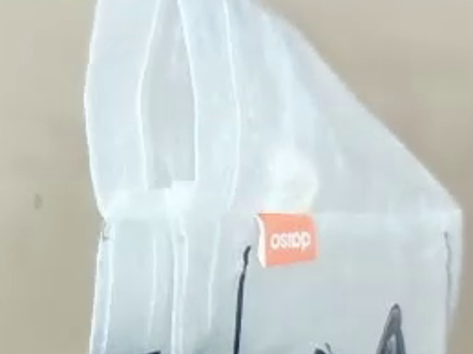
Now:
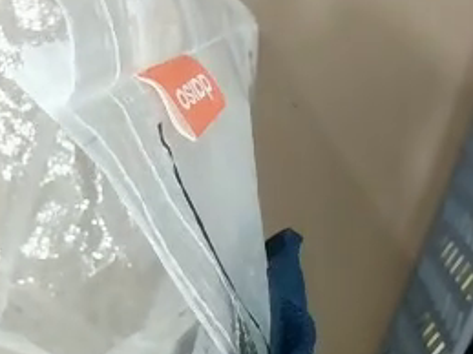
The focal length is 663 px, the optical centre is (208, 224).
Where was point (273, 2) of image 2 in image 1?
out of view
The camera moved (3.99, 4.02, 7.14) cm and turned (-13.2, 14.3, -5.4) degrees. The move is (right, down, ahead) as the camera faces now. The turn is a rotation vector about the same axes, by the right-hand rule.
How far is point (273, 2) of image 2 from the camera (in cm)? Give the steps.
Match in image 1: out of view, so can't triangulate
Depth by eye: about 35.0 cm
